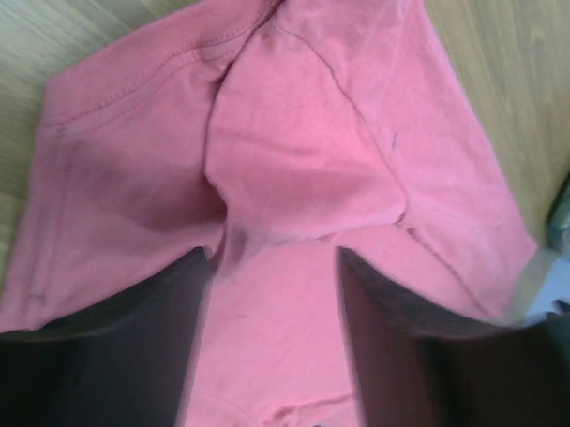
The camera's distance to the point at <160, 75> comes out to 17 centimeters.
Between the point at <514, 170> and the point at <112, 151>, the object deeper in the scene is the point at <514, 170>.
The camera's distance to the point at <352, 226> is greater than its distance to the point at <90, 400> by 18 centimeters.
